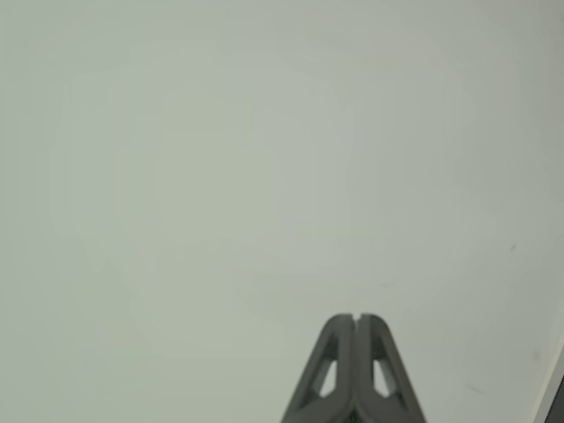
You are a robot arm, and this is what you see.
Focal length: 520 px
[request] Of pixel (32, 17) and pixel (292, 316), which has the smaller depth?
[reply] Pixel (32, 17)
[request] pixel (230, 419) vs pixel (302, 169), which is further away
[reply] Pixel (230, 419)
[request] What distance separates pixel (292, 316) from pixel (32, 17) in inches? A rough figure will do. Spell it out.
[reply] Nineteen inches
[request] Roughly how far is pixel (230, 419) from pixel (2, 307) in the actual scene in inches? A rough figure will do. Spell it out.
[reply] Fifteen inches
